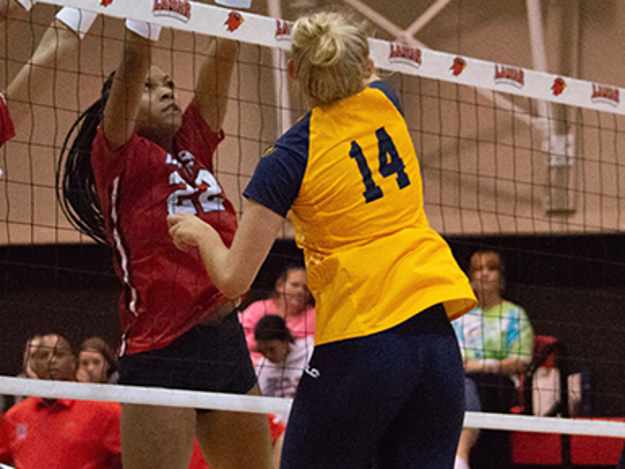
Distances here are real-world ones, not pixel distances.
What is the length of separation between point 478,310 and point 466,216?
3.59 metres

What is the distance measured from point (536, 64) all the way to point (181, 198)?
39.3 feet

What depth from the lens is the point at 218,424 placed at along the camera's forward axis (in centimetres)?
971

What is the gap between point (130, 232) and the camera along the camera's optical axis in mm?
9992

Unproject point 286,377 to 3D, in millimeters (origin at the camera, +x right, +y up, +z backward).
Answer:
(-153, -839, -17642)

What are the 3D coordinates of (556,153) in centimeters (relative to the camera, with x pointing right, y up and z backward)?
(171, 57, -2119)

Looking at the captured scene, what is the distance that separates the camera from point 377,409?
764cm

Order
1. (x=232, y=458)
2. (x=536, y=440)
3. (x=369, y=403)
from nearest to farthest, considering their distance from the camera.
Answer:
(x=369, y=403) → (x=232, y=458) → (x=536, y=440)

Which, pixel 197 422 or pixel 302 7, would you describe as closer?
pixel 197 422

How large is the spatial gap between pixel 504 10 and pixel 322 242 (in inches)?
581

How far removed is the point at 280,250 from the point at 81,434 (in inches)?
273

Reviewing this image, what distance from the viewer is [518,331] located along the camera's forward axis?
1855 cm

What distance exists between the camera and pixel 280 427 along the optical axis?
15900 millimetres

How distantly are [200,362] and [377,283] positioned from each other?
200 centimetres

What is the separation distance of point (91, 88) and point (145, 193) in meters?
13.9

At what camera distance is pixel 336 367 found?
305 inches

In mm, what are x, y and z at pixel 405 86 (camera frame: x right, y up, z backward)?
(684, 1093, -22236)

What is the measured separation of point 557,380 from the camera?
18.9 m

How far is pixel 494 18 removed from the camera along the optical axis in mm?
22663

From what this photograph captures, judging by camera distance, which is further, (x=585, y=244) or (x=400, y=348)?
(x=585, y=244)

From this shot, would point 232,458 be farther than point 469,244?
No

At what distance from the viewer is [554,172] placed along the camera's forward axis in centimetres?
2202

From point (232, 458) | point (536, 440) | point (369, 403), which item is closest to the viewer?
point (369, 403)
